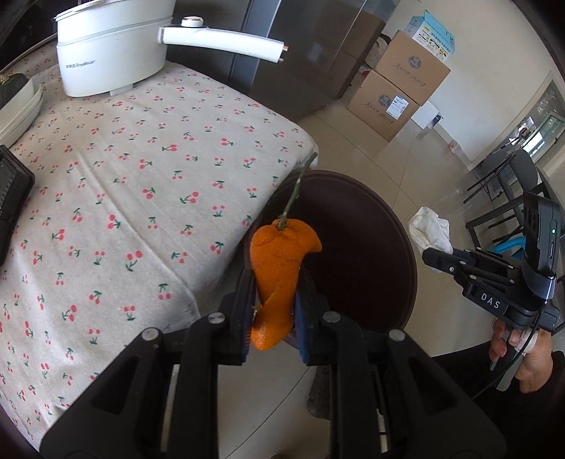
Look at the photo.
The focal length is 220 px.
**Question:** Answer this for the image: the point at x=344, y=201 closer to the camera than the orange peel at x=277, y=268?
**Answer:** No.

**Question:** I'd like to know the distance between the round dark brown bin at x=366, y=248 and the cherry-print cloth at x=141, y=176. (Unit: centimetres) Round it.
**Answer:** 36

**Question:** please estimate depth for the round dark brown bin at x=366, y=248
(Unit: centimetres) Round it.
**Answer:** 36

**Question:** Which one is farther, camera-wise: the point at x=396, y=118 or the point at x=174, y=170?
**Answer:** point at x=396, y=118

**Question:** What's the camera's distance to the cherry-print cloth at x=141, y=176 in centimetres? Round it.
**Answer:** 18

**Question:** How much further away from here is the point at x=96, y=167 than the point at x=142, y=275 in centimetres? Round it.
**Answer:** 3

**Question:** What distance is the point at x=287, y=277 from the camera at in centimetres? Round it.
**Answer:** 10

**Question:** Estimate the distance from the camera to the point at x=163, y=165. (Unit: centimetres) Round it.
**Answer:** 20

